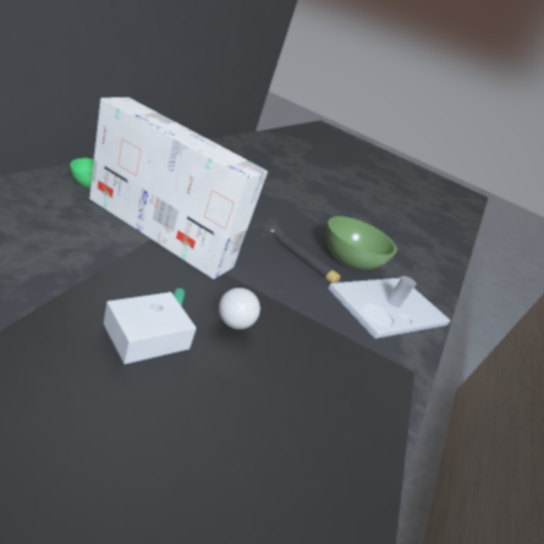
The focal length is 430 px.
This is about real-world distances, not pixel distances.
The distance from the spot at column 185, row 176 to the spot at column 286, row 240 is 190 millimeters.
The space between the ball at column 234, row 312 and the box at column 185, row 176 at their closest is 53 millimeters.
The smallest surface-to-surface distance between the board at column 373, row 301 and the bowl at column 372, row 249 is 17 millimeters.
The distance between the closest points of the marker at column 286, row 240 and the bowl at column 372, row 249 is 32 millimeters.
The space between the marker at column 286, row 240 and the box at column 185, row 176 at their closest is 107 millimeters.
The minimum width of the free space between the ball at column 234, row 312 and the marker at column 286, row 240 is 157 millimeters.
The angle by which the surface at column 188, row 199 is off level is 90°.
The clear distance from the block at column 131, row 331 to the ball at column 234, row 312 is 41 millimeters.
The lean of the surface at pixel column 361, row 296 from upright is 90°.
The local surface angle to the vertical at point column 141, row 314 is 90°.
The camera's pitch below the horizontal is 30°.
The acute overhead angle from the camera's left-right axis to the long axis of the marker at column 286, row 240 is 44°.
